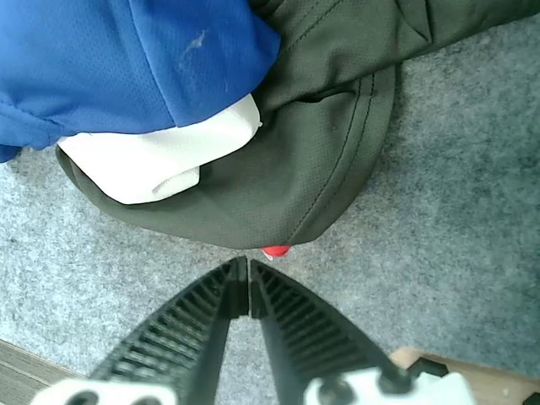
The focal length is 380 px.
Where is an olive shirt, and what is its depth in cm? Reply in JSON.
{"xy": [321, 169], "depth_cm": 17.3}
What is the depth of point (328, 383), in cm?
7.5
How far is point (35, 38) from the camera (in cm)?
13.0
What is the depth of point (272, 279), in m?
0.121
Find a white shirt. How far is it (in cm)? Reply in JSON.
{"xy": [160, 157], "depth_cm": 17.3}
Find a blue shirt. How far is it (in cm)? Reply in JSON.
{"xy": [127, 60], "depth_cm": 13.4}
